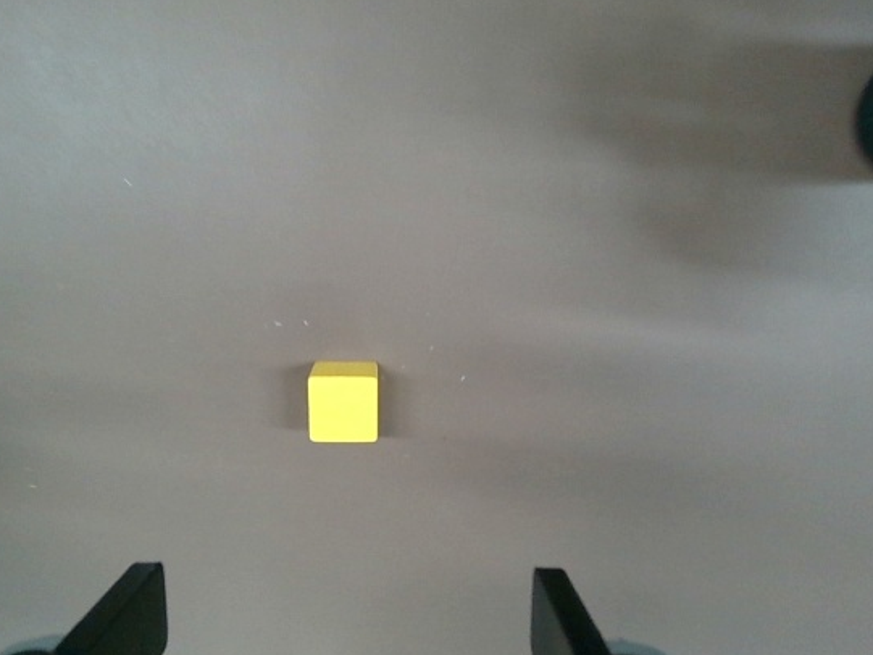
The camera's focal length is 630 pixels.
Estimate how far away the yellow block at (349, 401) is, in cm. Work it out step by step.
True span ~ 4.8 cm
Endpoints: (309, 401), (376, 401)
Span in the image = 376 - 309 = 67 px
Depth = focal length * true span / span in the image = 630 * 4.8 / 67 = 45.1 cm
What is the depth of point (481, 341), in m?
0.491
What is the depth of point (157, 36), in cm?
43.3
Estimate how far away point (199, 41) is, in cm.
43.5
